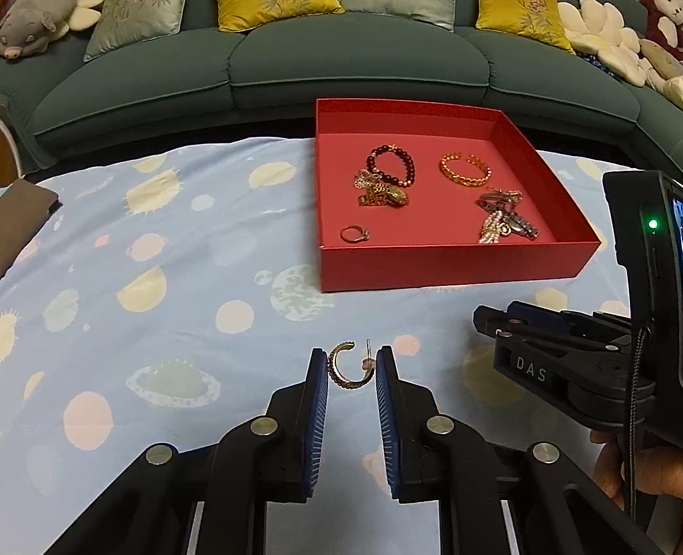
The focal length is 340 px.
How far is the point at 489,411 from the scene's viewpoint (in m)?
0.20

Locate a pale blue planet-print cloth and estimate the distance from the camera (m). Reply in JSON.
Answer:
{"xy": [129, 301], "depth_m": 0.246}

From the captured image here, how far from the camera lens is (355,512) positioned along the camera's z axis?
0.17 meters

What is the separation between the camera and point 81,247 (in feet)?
0.94

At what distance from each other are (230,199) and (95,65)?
3.369 ft

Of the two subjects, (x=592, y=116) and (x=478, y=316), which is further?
(x=592, y=116)

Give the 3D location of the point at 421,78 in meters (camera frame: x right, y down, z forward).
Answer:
(0.202, -0.517, 0.776)

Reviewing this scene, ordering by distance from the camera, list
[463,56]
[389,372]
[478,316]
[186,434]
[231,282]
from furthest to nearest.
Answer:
[463,56], [231,282], [478,316], [186,434], [389,372]

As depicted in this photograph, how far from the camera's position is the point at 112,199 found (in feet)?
1.05

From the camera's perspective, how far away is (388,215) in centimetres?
31.6

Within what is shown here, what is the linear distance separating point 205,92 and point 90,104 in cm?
37.0

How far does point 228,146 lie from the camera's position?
1.241 feet

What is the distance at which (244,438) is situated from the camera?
72mm

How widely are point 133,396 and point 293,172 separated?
264 millimetres

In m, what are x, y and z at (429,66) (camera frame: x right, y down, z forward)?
(0.227, -0.552, 0.764)

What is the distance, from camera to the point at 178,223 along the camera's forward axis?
0.31 metres

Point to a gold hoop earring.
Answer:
(347, 372)

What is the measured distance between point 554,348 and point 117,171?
47.0 cm

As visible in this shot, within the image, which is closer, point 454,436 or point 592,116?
point 454,436
